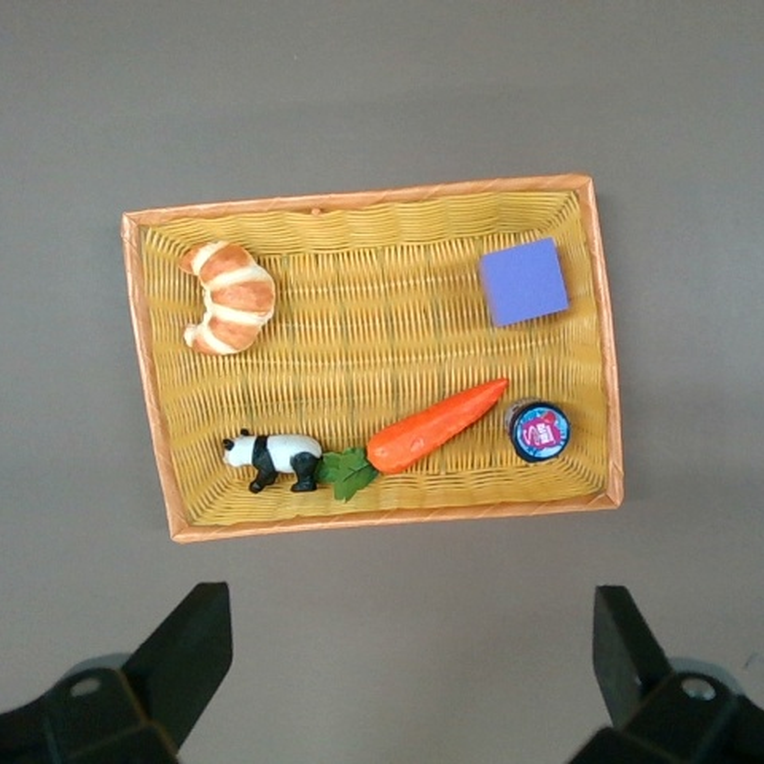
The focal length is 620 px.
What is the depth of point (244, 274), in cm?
52.5
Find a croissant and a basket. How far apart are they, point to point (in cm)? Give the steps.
Croissant: pixel (239, 287), depth: about 52.2 cm
Basket: pixel (379, 330), depth: about 57.4 cm
Difference across the image: about 11.7 cm
Depth difference = 57.4 - 52.2 = 5.2 cm
Distance = sqrt(difference across the image^2 + depth difference^2) = sqrt(11.7^2 + 5.2^2) = 12.8 cm
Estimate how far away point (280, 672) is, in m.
0.598
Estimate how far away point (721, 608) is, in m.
0.595
